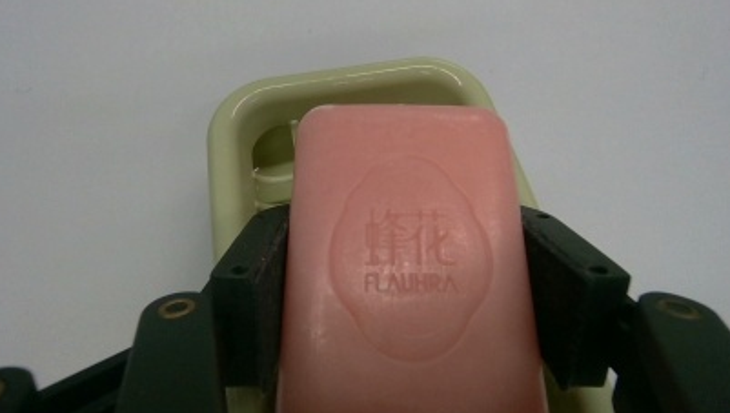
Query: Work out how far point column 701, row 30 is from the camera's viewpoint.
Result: About 18.0 cm.
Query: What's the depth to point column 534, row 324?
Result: About 7.4 cm.
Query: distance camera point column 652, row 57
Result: About 17.2 cm.
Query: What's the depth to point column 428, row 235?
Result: About 7.2 cm.
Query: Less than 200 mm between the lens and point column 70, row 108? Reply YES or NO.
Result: YES.
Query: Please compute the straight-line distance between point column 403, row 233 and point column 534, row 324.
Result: About 3.0 cm.
